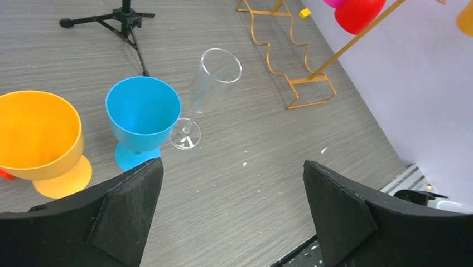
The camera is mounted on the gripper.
Tell me how much farther the gripper must advance to line up with the blue cup. [inches] Tell me briefly.
The gripper's remaining advance to be level with the blue cup is 6.7 inches.
From the wrist camera view, is the blue cup on the gripper's left side? True or false?
True
